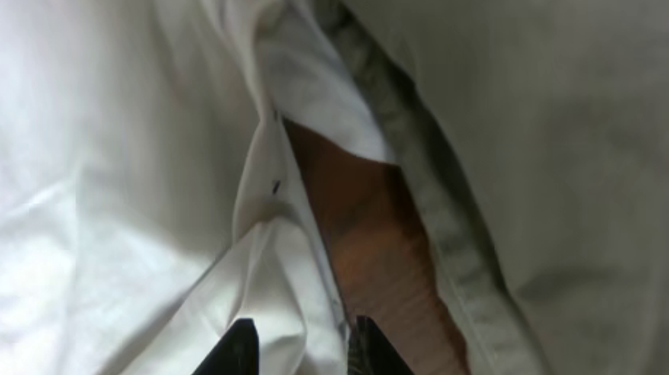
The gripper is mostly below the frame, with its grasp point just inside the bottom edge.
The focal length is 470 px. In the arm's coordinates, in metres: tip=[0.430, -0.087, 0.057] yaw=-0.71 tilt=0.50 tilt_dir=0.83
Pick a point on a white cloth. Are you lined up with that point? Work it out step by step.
White cloth: pixel (77, 215)
Where the gripper would land: (301, 302)
Gap right in the picture ≈ -0.076 m
Gap up in the picture ≈ 0.028 m
Picture right, in the arm's axes = (cos(yaw), sin(yaw)) = (cos(-0.71), sin(-0.71)) = (0.758, -0.652)
Picture up, in the arm's axes = (-sin(yaw), cos(yaw)) = (0.652, 0.758)
Move = gap right · picture right + gap up · picture up = -0.076 · (0.758, -0.652) + 0.028 · (0.652, 0.758) = (-0.039, 0.071) m
New position = tip + move = (0.430, -0.087) + (-0.039, 0.071) = (0.391, -0.016) m
Length of the move = √((-0.039)² + 0.071²) = 0.081 m
Lined up (within 0.02 m)? 0.081 ≥ 0.02, so no
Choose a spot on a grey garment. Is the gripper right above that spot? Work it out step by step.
Grey garment: pixel (578, 35)
Where the gripper would land: (301, 302)
Gap right in the picture ≈ 0.061 m
Gap up in the picture ≈ 0.068 m
Picture right, in the arm's axes = (cos(yaw), sin(yaw)) = (cos(-0.71), sin(-0.71)) = (0.758, -0.652)
Picture up, in the arm's axes = (-sin(yaw), cos(yaw)) = (0.652, 0.758)
Move = gap right · picture right + gap up · picture up = 0.061 · (0.758, -0.652) + 0.068 · (0.652, 0.758) = (0.091, 0.012) m
New position = tip + move = (0.430, -0.087) + (0.091, 0.012) = (0.521, -0.075) m
Length of the move = √(0.091² + 0.012²) = 0.092 m
Lined up (within 0.02 m)? 0.092 ≥ 0.02, so no
